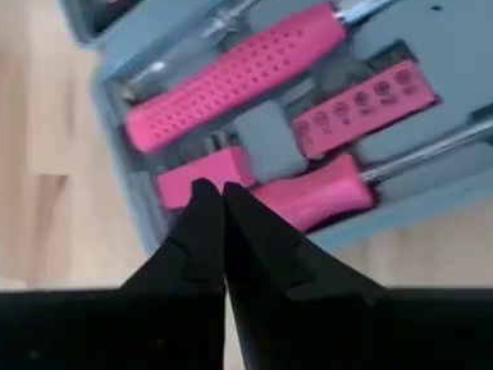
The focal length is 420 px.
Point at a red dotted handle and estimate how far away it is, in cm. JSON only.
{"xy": [281, 51], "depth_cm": 16.9}
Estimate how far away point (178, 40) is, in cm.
20.3
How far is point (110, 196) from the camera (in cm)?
24.7
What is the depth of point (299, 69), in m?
0.169
